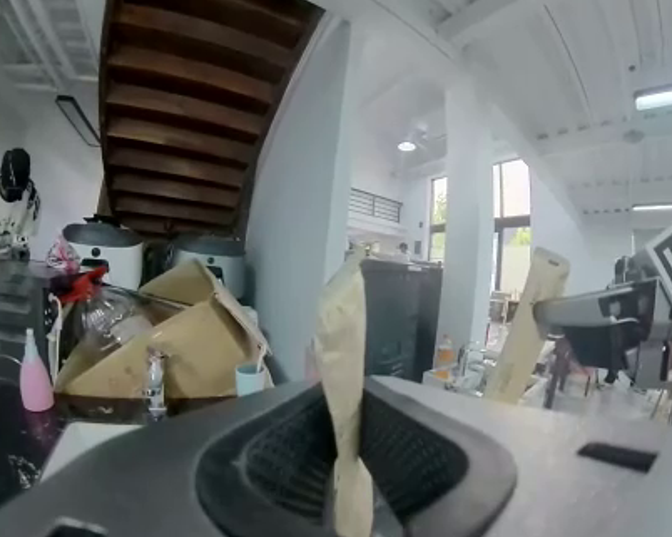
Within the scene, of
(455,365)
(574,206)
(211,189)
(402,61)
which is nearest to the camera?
(455,365)

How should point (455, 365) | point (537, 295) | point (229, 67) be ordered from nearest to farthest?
point (537, 295)
point (455, 365)
point (229, 67)

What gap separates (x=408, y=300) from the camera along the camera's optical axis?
1476 millimetres

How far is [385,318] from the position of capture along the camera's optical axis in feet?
4.51

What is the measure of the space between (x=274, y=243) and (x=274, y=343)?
0.71 metres

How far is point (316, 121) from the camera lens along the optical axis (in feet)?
4.45

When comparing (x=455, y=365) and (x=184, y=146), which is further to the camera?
(x=184, y=146)

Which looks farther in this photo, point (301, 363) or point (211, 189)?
point (211, 189)

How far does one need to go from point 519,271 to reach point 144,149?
609.6cm

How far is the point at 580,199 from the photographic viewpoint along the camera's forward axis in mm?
3611

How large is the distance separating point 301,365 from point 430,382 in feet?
2.11

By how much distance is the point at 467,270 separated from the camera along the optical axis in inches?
55.77

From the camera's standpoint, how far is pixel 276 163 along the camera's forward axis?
203.0 cm

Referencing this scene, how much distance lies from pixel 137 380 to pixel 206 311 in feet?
0.96

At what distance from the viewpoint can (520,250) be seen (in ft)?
14.64

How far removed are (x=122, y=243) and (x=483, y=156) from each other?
7.569 ft

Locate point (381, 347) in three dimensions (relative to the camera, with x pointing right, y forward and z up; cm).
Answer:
(25.1, 134.7, -43.6)

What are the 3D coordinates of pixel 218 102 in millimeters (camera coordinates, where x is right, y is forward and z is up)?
(-902, 1588, 1234)

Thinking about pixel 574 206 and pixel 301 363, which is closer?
pixel 301 363

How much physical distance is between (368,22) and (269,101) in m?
0.87

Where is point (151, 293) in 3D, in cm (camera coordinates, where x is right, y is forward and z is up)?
(-78.3, 94.2, -11.3)

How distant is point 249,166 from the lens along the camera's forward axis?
2.06 m

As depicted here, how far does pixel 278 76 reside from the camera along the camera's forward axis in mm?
1503
